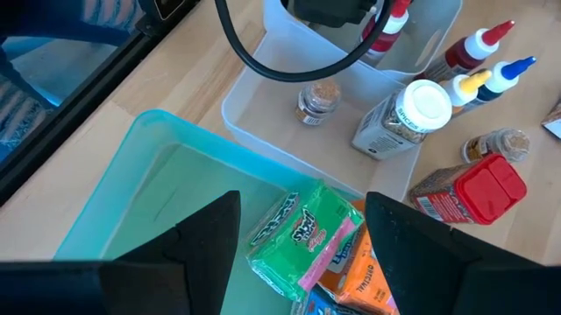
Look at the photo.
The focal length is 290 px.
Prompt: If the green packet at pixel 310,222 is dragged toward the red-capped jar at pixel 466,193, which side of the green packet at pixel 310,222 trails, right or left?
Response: left

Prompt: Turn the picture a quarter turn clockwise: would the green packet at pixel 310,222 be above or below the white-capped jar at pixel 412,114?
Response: above

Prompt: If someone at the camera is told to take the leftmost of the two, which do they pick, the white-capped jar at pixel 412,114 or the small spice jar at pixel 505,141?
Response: the white-capped jar

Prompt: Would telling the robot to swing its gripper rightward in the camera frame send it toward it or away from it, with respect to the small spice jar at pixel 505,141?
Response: toward it

